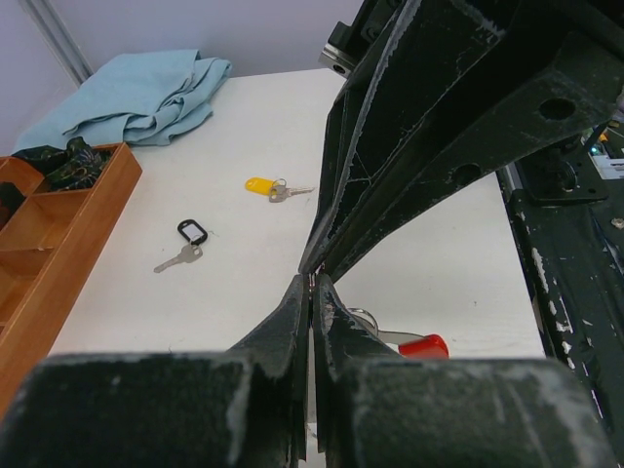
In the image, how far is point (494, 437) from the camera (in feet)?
0.10

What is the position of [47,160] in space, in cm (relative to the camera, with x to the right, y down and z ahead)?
(-30.4, -8.2, 42.3)

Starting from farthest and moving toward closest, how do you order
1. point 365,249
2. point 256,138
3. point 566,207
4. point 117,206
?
point 256,138 → point 117,206 → point 566,207 → point 365,249

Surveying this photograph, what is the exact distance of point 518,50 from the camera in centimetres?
8.8

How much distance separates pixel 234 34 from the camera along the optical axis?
67.0 cm

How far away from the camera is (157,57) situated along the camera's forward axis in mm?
661

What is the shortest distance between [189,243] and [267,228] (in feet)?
0.28

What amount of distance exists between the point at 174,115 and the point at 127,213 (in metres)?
0.16

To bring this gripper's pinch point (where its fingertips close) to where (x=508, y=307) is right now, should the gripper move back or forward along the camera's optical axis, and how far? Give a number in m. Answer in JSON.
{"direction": "forward", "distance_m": 0.162}

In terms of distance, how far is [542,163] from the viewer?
39.7 cm

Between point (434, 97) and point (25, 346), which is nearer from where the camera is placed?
point (434, 97)

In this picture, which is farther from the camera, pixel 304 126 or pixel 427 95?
pixel 304 126

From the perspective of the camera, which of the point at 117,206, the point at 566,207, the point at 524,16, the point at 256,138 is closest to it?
the point at 524,16

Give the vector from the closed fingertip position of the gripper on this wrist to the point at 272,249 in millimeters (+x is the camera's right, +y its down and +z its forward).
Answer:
(-44, -3, 243)

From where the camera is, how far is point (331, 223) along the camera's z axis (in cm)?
14.2

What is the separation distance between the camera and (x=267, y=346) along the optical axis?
0.08 m

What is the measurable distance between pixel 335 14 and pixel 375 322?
21.33 inches

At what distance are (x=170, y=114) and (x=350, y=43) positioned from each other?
1.482 ft

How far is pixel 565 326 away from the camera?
0.958ft

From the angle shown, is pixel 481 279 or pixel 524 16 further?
pixel 481 279

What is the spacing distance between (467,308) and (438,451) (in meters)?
0.31

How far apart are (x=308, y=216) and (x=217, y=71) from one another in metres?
0.36

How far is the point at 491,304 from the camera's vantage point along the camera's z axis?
315mm

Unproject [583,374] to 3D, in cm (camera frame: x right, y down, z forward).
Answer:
(18.9, 10.1, 26.8)

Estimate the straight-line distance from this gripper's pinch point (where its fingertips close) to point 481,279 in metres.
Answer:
0.23

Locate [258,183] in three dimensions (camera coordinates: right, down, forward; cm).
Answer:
(-7.2, -6.0, 46.2)

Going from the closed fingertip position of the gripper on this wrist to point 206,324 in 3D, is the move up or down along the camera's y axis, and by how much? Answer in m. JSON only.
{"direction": "down", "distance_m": 0.063}
